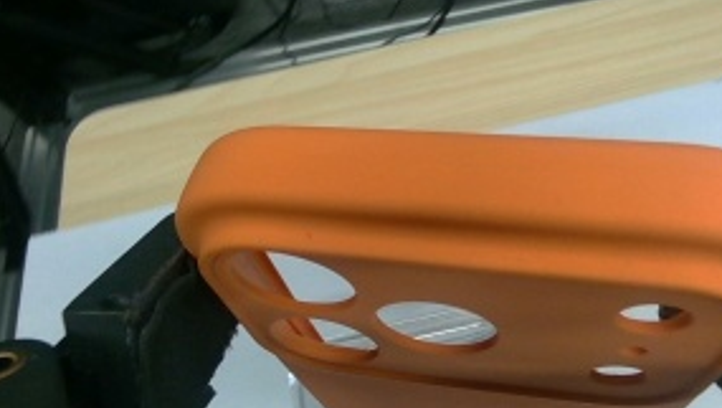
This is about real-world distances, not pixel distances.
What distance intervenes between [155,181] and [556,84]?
262 millimetres

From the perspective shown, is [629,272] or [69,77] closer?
[629,272]

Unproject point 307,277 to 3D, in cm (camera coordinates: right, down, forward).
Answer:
(-2.3, 3.2, 24.2)

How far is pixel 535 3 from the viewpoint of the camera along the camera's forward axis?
1.23m

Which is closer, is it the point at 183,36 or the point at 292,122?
the point at 292,122

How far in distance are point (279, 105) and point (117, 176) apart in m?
0.11

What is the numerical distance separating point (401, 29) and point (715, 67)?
1.00m

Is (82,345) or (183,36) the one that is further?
(183,36)

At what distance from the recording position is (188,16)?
1.28 meters

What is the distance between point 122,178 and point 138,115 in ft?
0.16

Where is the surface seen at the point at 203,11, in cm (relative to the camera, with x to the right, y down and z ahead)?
(-35.7, -44.1, 128.1)

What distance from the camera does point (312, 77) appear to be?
14.82 inches

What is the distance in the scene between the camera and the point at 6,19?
1.08 m

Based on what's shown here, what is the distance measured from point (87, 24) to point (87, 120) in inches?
37.44

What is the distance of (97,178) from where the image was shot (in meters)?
0.36

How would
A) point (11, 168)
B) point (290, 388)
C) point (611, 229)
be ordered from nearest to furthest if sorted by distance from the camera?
point (611, 229) → point (290, 388) → point (11, 168)

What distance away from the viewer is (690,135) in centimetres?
28.7

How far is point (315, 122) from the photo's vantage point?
36.0 centimetres

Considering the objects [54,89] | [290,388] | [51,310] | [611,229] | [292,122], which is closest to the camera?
[611,229]

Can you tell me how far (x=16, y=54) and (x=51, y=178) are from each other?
26.1cm

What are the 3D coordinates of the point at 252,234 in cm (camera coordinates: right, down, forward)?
(-1.2, 0.4, 6.5)

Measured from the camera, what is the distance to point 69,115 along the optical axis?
4.250 feet

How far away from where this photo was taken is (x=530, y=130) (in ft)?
1.00
